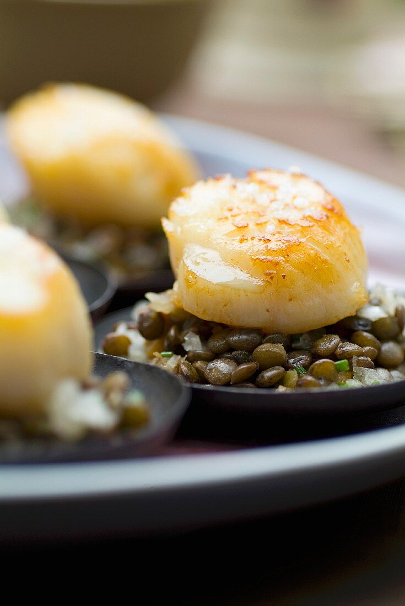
Can you tell how far the pan-fried scallop located at (x=265, y=253) is from the camera in cm? Roughly is fine. Leave out the unit.

20

Estimate, in the real 3D scene, the distance from the pan-fried scallop located at (x=265, y=253) to the point at (x=168, y=170). [cm] Roughly is fine. Leave out the unit.

10

how far away is the point at (x=188, y=481) from the green lentil located at (x=244, y=339)
[cm] Roughly is fine. Leave out the unit.

4

Report the depth value at the green lentil located at (x=244, y=339). [cm] Roughly is fine. Leave out the unit.

20

How far apart are the point at (x=233, y=240) and the point at (x=114, y=471) in real space, point to point in cm? Roughly is fine. Leave out the unit.

6

Which of these is closer to the viewer: the point at (x=114, y=471) or the point at (x=168, y=170)?

point at (x=114, y=471)

depth of the point at (x=188, y=481)
[cm] Roughly is fine. Leave out the unit.

16

